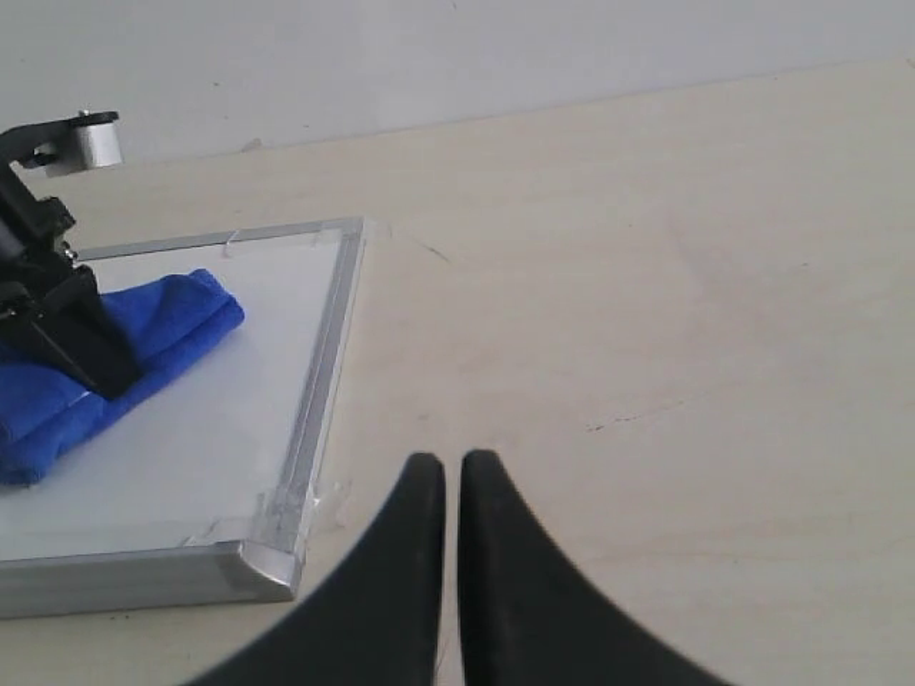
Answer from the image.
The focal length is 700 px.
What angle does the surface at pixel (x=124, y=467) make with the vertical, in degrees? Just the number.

89

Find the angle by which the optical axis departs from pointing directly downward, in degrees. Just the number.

50

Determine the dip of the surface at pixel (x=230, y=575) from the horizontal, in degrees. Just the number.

87

